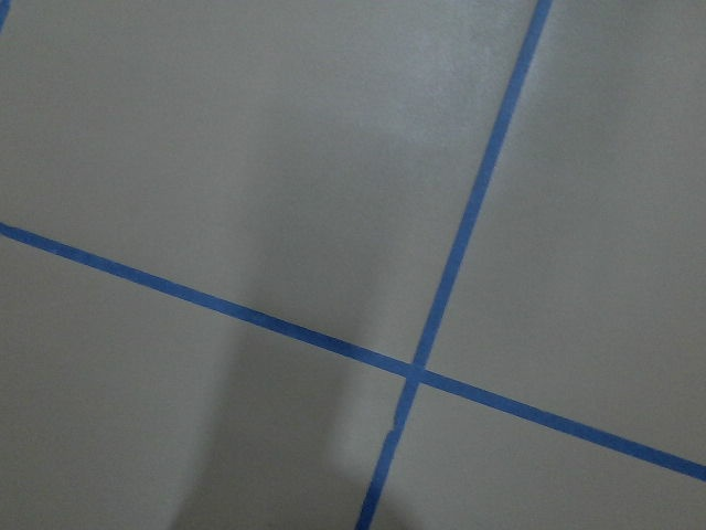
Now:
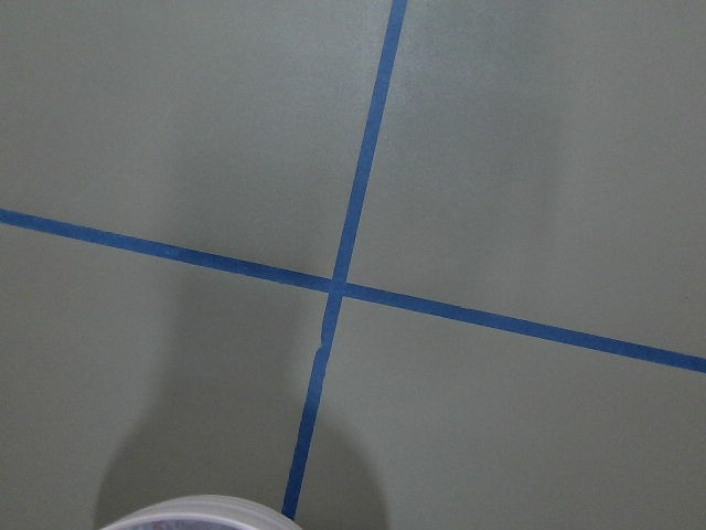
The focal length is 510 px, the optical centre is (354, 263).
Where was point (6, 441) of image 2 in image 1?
[83, 476]
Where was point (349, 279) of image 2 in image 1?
[428, 367]
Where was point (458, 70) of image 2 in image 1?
[563, 169]
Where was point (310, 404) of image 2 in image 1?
[375, 485]
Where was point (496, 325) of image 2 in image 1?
[574, 432]
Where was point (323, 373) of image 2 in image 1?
[392, 456]
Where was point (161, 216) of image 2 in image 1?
[253, 282]
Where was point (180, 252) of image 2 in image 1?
[266, 318]
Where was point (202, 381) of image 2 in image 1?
[273, 447]
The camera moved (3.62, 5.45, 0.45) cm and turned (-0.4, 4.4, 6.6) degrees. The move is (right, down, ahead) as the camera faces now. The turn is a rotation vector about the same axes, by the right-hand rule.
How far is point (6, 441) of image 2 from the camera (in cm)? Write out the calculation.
Match in image 1: (83, 476)
Lens distortion: small
With the camera's turn undone = (83, 476) rotated by (0.4, -4.4, -6.6) degrees = (59, 514)
Parallax in y = 514 - 441 = 73 px
Pixels from centre = 514 - 263 = 251 px
Depth = (focal length * move down - pixels from centre * move ahead) / parallax = (510 * 5.45 - 251 * 0.45) / 73 = (2779.5 - 112.95) / 73 = 2666.55 / 73 = 36.5 cm
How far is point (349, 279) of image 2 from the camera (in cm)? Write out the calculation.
Match in image 1: (428, 367)
Lens distortion: small
With the camera's turn undone = (428, 367) rotated by (0.4, -4.4, -6.6) degrees = (399, 356)
Parallax in y = 356 - 279 = 77 px
Pixels from centre = 356 - 263 = 93 px
Depth = (focal length * move down - pixels from centre * move ahead) / parallax = (510 * 5.45 - 93 * 0.45) / 77 = (2779.5 - 41.85) / 77 = 2737.65 / 77 = 35.6 cm
